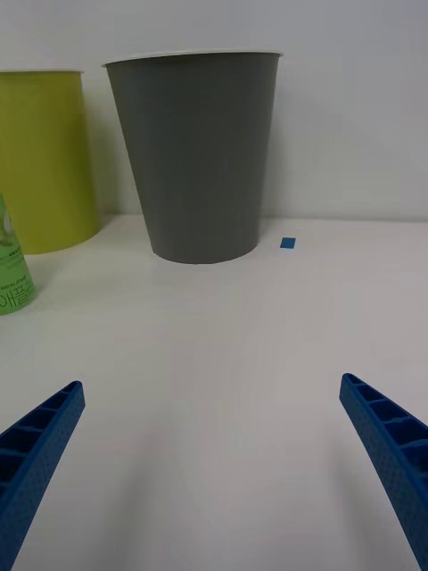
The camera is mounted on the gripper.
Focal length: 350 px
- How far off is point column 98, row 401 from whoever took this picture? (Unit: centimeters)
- The picture puts point column 98, row 401 at a depth of 26.4 centimeters.
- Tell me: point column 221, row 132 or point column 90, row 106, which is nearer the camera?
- Between point column 221, row 132 and point column 90, row 106, the one that comes first in depth is point column 221, row 132.
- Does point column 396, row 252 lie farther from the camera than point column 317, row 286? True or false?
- true
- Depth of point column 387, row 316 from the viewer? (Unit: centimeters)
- The camera's distance to point column 387, row 316 comes out to 33.7 centimeters.
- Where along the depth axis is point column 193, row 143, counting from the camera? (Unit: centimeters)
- Point column 193, row 143 sits 37.2 centimeters from the camera.
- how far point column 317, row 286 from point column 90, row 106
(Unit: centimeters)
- The distance of point column 317, row 286 from point column 90, row 106 is about 46.1 centimeters.
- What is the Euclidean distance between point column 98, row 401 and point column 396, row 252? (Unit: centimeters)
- Measured in 3D, the distance from point column 98, row 401 to point column 396, row 252 is 40.5 centimeters.
